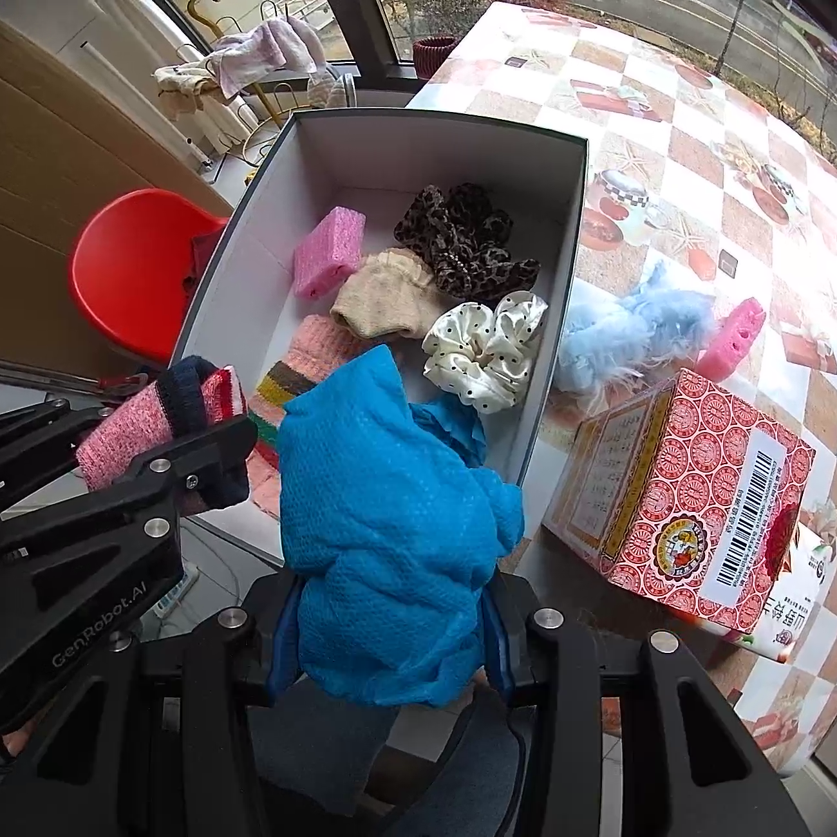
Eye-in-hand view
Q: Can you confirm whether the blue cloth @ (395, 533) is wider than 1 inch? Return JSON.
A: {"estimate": true}
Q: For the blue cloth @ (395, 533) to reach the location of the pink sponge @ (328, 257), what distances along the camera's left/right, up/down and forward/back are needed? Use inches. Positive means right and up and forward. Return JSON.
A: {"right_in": -1.6, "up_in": 5.2, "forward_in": 6.5}
